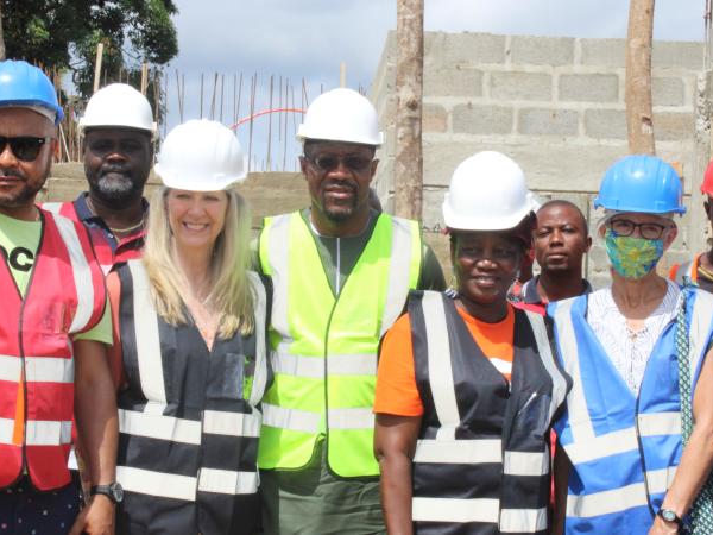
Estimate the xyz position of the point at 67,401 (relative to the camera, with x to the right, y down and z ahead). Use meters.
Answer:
(-0.90, 0.42, 3.25)

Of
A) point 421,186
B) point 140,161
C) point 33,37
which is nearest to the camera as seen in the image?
point 140,161

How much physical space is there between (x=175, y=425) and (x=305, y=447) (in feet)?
1.57

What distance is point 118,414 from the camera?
3439 millimetres

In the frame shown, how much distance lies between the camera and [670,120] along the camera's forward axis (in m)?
9.56

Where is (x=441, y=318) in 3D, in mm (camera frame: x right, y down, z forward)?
(276, 164, 3402)

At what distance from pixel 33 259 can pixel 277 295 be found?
0.91 meters

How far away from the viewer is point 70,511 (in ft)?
10.8

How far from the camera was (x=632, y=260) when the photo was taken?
3.51m

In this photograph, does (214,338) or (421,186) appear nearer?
(214,338)

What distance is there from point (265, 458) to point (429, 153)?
5845 millimetres

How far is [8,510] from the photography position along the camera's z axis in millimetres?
3128

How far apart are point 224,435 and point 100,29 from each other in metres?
23.0

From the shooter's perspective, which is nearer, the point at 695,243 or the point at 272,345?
the point at 272,345

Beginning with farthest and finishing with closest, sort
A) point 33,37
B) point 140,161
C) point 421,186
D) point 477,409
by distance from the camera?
point 33,37 → point 421,186 → point 140,161 → point 477,409

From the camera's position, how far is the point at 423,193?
9113 mm

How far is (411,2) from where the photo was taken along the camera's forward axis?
777 cm

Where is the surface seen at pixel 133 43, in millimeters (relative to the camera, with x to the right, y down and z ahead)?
(-5556, -5585, 26060)

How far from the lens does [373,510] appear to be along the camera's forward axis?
145 inches

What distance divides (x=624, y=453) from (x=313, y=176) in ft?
4.89

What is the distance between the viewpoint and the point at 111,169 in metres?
4.56

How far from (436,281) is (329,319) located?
50cm
